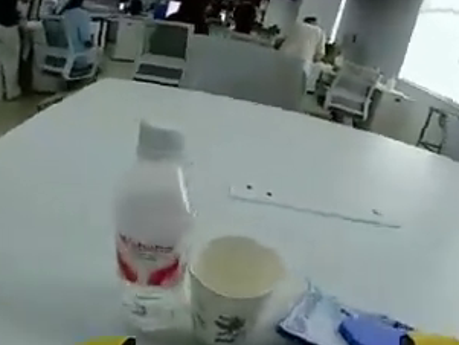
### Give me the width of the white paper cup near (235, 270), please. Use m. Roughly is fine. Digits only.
0.06

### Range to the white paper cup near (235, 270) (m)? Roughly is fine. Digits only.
0.23

